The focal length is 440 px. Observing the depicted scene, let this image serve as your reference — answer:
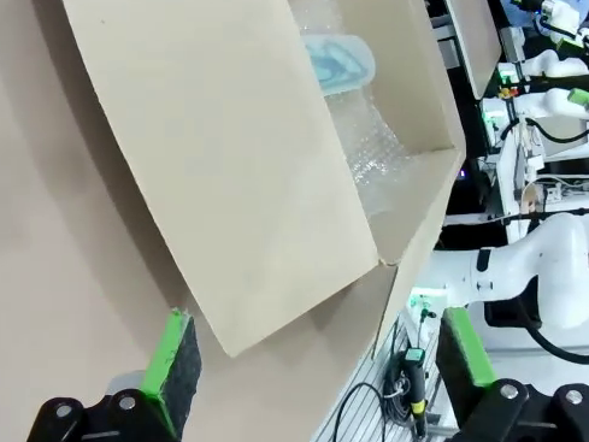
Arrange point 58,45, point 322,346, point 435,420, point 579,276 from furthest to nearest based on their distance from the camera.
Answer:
1. point 435,420
2. point 579,276
3. point 322,346
4. point 58,45

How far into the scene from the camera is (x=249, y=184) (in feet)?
0.851

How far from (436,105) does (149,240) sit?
0.368m

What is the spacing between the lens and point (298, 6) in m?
0.412

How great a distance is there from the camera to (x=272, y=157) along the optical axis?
262mm

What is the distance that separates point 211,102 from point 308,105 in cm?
6.3

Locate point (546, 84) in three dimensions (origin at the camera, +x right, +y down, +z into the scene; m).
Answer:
(1.552, -0.824, 2.287)

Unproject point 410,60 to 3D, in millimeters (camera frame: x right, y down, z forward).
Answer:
(135, -186, 473)

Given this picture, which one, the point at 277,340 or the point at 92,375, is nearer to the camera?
the point at 92,375

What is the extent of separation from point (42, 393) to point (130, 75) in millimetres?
184

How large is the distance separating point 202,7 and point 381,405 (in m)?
0.816

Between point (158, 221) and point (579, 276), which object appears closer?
point (158, 221)

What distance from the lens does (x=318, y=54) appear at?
401 mm

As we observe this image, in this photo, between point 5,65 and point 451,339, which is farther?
point 5,65

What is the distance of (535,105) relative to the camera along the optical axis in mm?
1761

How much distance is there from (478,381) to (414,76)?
1.450 ft

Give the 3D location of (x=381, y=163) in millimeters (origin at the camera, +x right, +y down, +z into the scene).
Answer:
(98, -65, 483)

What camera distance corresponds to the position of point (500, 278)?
2.699ft

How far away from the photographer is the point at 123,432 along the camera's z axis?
0.294 feet

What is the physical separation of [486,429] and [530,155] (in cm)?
287.2

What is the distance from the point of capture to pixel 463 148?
0.509m

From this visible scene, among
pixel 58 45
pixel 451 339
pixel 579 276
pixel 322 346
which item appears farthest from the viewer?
pixel 579 276

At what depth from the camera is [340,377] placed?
443 millimetres
